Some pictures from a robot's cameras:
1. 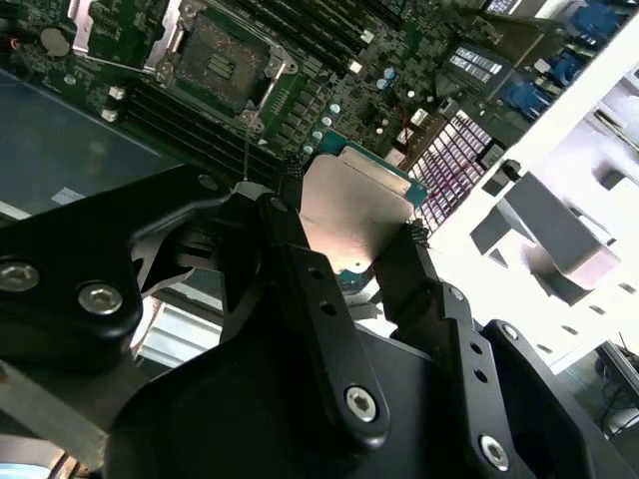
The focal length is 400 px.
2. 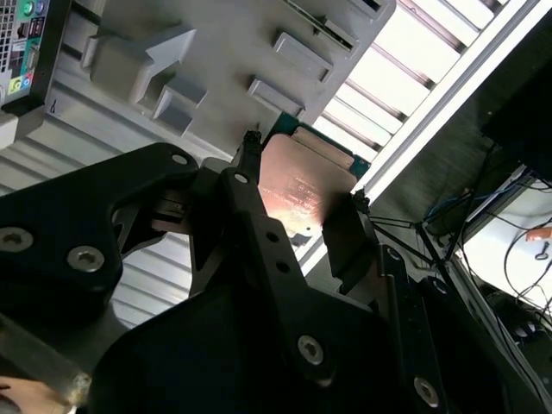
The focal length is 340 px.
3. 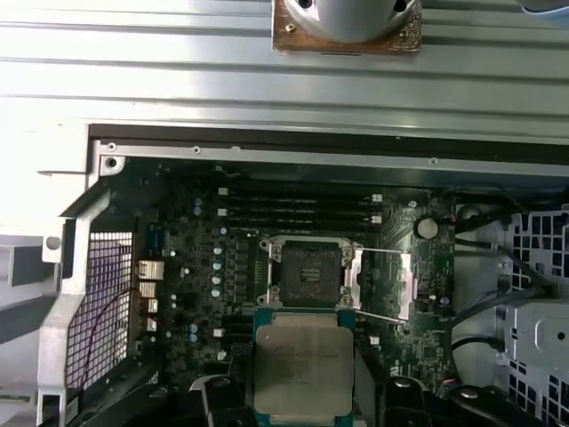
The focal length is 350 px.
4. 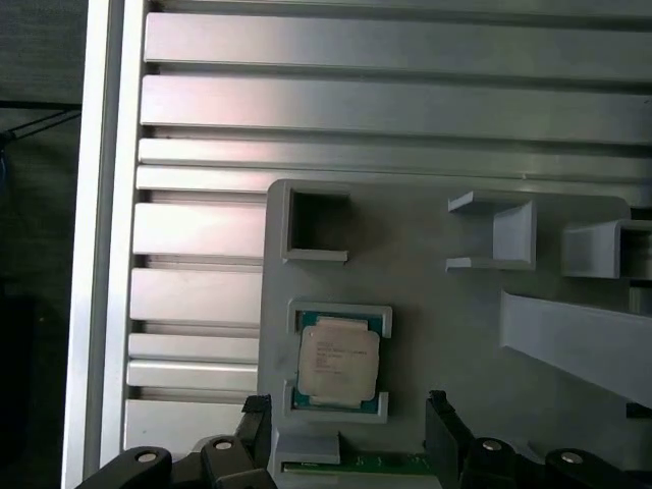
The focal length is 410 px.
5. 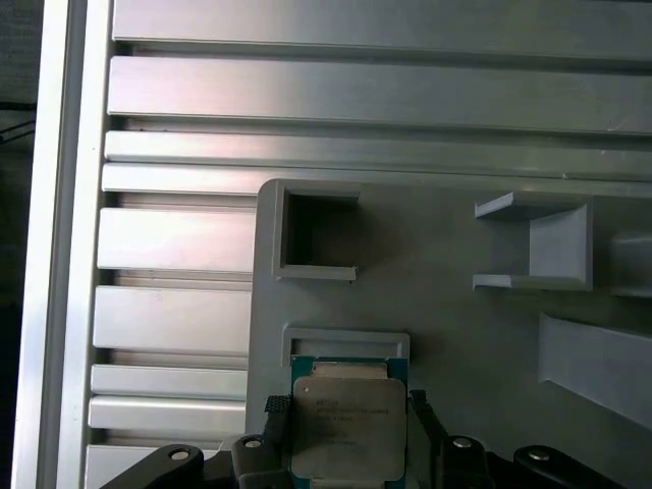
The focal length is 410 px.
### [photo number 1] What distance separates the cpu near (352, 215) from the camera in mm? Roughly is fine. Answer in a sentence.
The camera is separated from the cpu near (352, 215) by 150 mm.

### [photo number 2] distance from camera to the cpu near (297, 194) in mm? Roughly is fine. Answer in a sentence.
The distance between the camera and the cpu near (297, 194) comes out to 149 mm.

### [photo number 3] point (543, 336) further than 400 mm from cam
no

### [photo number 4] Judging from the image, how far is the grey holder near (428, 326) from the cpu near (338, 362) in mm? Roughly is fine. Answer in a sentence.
The distance of the grey holder near (428, 326) from the cpu near (338, 362) is about 57 mm.

